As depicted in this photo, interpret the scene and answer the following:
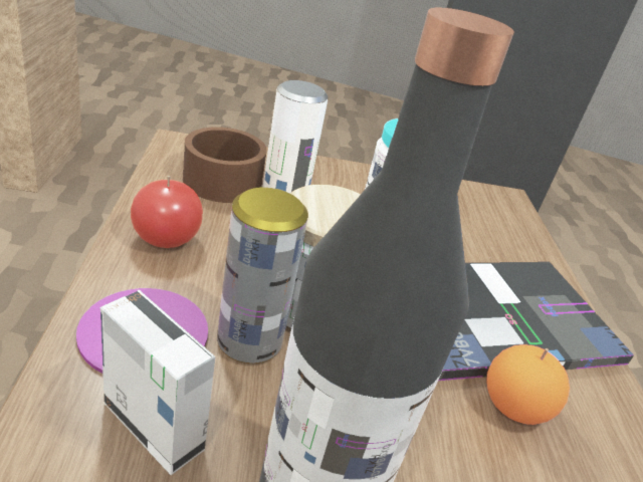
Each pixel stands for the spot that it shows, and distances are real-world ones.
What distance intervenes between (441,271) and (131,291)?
13.14 inches

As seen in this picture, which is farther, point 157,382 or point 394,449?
point 157,382

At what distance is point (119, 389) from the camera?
37.0 centimetres

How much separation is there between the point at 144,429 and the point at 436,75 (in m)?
0.288

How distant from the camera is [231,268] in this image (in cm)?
40.6

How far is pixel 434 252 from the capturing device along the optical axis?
22.5cm

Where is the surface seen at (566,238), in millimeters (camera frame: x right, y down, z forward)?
(910, -9, 2133)

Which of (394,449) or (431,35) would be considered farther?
(394,449)

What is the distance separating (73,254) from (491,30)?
1.544m

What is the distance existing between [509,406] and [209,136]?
439mm

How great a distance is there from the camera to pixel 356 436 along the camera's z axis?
265mm

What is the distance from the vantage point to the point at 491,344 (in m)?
0.504

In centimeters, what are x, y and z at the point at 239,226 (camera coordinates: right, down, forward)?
(-5.5, -1.0, 38.3)

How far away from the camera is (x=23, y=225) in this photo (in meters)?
1.611

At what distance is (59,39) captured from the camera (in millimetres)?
1737

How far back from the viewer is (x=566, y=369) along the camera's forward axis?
0.513 meters
